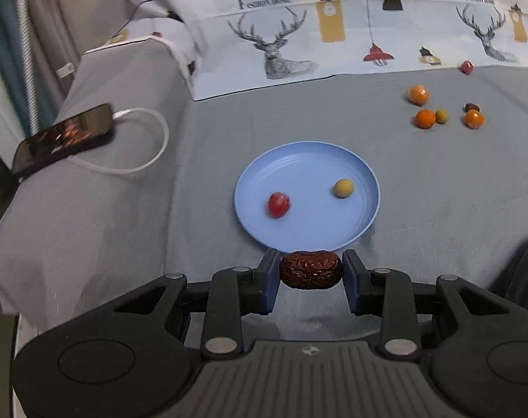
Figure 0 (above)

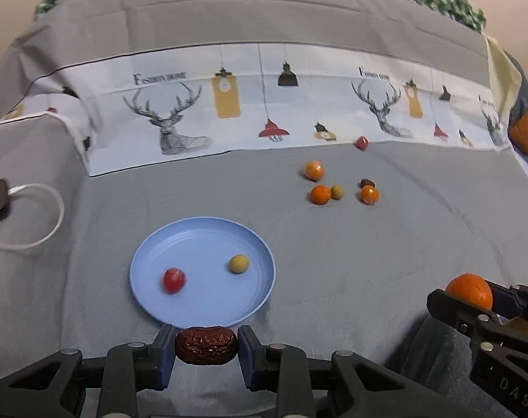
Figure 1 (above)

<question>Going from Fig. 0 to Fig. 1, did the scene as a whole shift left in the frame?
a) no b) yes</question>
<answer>b)</answer>
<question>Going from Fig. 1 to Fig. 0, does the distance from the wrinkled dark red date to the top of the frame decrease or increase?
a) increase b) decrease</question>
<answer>b)</answer>
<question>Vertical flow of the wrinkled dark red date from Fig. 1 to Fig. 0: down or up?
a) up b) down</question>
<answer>a)</answer>
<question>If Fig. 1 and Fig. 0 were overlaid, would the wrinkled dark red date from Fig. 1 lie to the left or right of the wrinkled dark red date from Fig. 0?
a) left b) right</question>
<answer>a)</answer>
